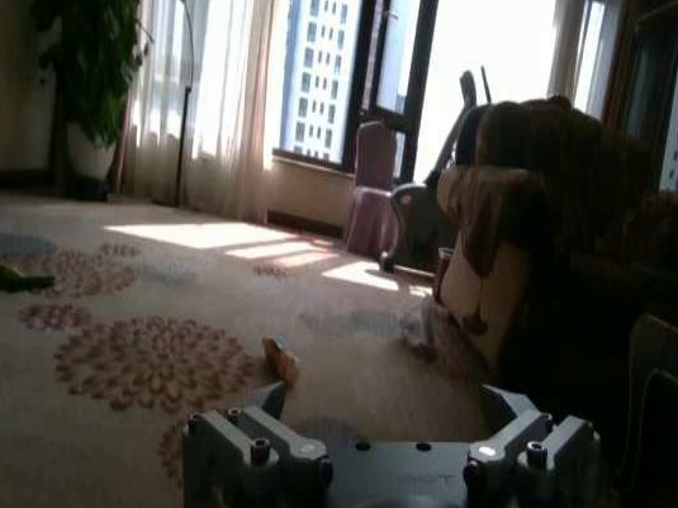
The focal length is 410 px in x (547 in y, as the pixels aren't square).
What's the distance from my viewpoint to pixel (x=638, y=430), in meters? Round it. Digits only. 1.1
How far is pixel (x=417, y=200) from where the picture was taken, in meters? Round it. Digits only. 3.2
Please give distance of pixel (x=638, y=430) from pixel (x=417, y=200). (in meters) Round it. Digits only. 2.2
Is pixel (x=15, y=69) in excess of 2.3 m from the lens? Yes.
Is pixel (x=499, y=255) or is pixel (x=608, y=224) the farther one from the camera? pixel (x=608, y=224)
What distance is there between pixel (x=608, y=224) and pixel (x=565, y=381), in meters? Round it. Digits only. 0.9
